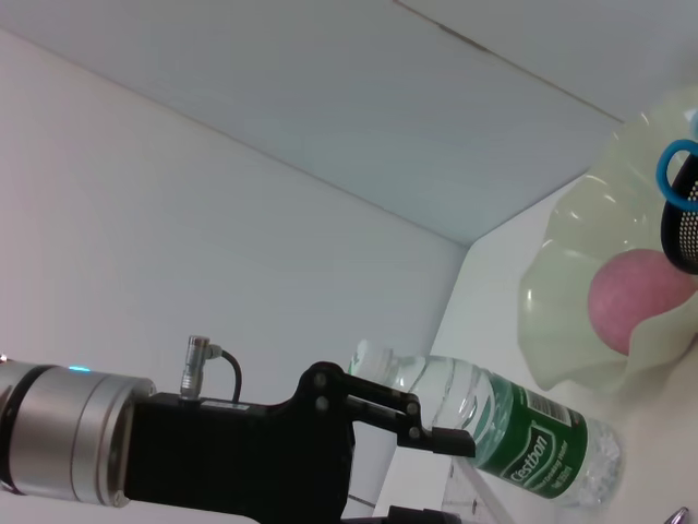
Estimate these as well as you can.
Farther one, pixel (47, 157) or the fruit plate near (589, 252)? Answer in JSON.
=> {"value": "pixel (47, 157)"}
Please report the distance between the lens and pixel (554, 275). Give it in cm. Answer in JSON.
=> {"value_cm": 52.5}
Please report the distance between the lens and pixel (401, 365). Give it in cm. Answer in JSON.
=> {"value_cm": 41.5}
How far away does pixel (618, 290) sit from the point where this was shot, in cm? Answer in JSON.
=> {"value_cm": 39.9}
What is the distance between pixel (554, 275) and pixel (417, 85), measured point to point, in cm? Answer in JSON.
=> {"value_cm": 23.8}
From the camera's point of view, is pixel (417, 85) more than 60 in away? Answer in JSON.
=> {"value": false}
